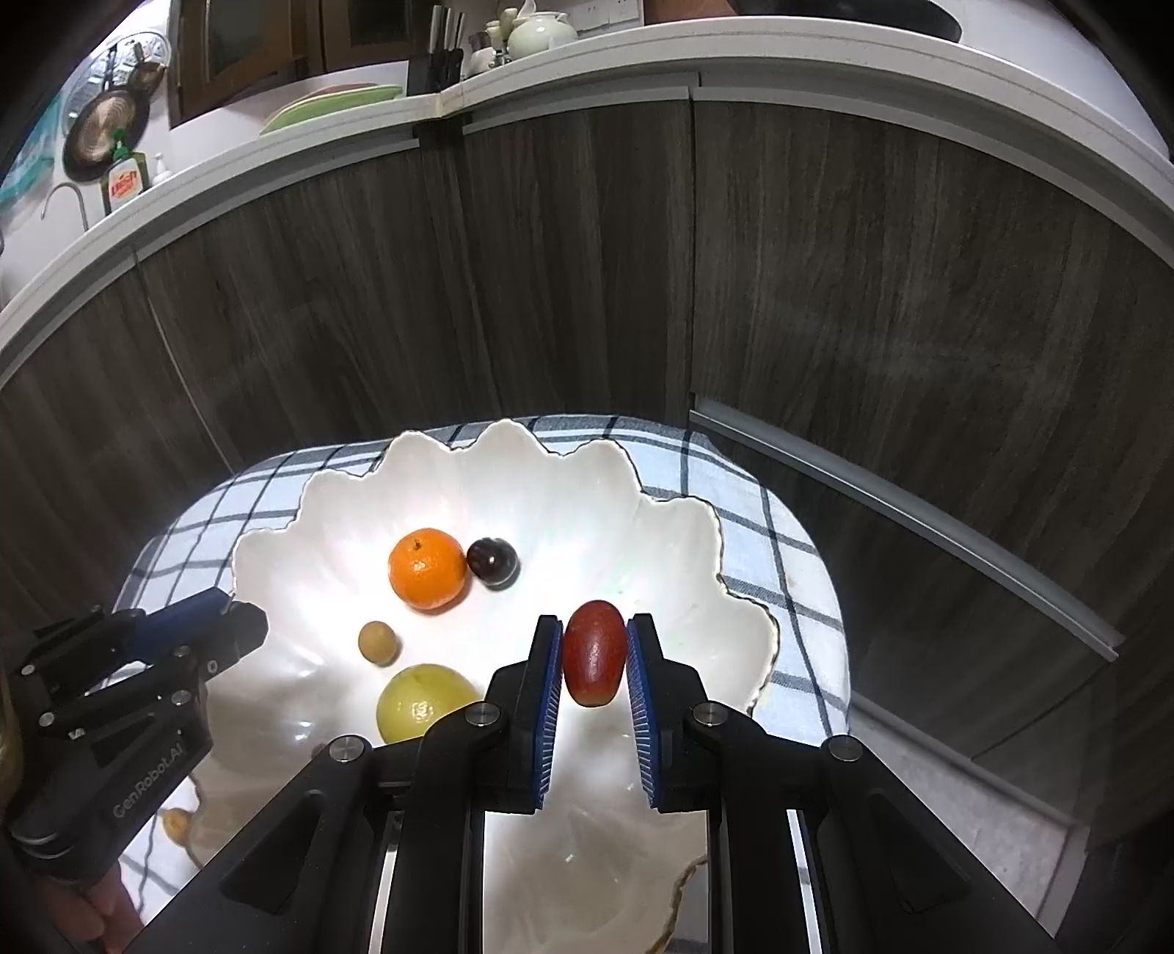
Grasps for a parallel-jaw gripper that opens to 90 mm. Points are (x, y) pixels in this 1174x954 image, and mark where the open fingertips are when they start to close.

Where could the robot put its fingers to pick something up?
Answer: [[343, 640], [429, 652]]

